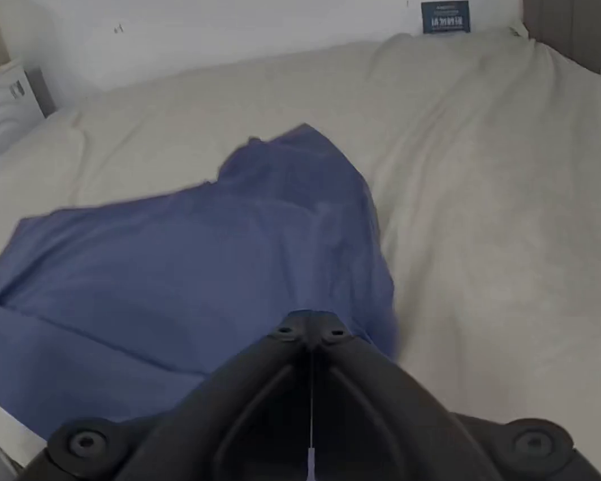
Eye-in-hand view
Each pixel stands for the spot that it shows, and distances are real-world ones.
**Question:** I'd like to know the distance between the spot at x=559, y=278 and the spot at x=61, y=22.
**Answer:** approx 185.0 cm

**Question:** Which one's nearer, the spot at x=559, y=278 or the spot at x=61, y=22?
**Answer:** It's the spot at x=559, y=278.

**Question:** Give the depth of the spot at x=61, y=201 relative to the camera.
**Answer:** 50.5 cm from the camera.

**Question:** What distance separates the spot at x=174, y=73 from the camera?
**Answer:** It's roughly 113.2 cm from the lens.

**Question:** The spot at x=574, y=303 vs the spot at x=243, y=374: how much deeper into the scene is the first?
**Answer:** Roughly 13.4 cm.

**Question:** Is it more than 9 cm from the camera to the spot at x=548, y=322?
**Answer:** yes

